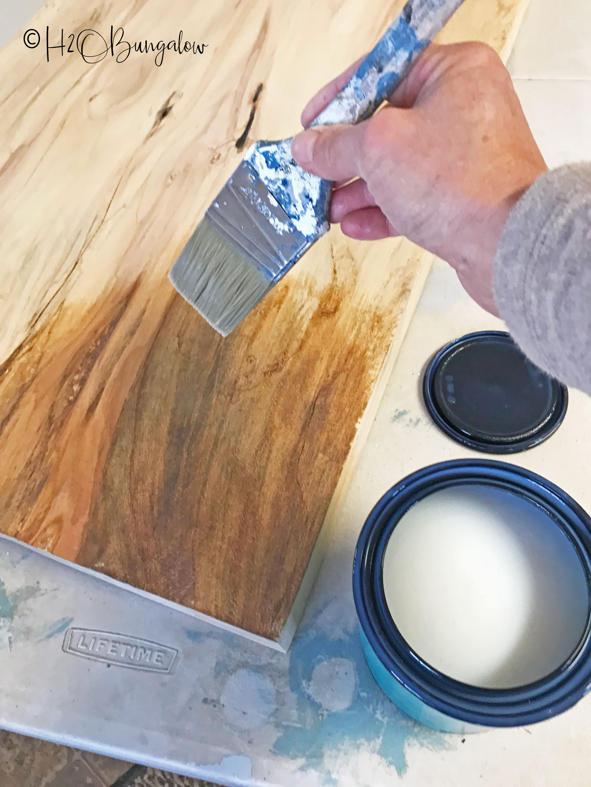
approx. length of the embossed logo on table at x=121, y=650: 65 millimeters.
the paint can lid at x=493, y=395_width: 88 millimeters.
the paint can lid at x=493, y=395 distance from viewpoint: 477 millimeters.
